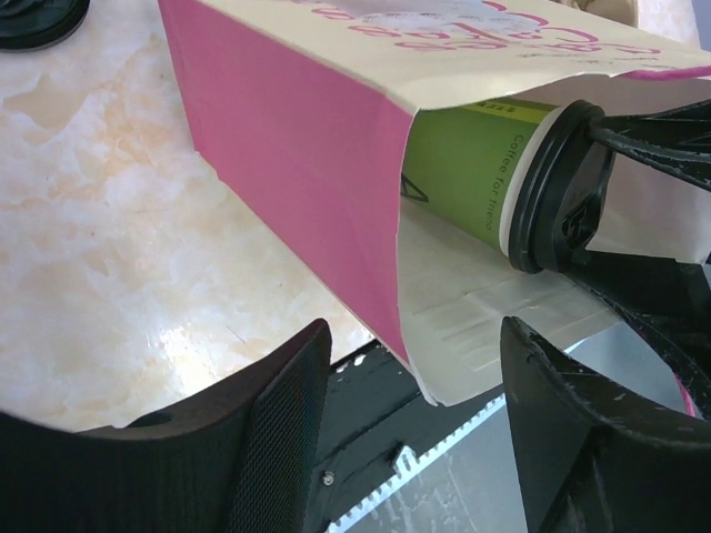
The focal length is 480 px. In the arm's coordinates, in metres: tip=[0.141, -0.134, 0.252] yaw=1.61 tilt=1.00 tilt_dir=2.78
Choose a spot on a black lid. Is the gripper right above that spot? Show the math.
Black lid: pixel (3, 24)
Going straight down, the gripper lands at: (243, 296)
Error right in the picture ≈ -0.136 m
Error up in the picture ≈ 0.153 m
Picture right, in the arm's axes = (cos(yaw), sin(yaw)) = (cos(1.61), sin(1.61)) = (-0.039, 0.999)
Picture up, in the arm's axes = (-sin(yaw), cos(yaw)) = (-0.999, -0.039)
Move = error right × picture right + error up × picture up = -0.136 × (-0.039, 0.999) + 0.153 × (-0.999, -0.039) = (-0.148, -0.142) m
Target = tip + move = (0.141, -0.134) + (-0.148, -0.142) = (-0.007, -0.276) m
Distance to move = √((-0.148)² + (-0.142)²) = 0.205 m
Lined up (within 0.02 m)? 0.205 ≥ 0.02, so no
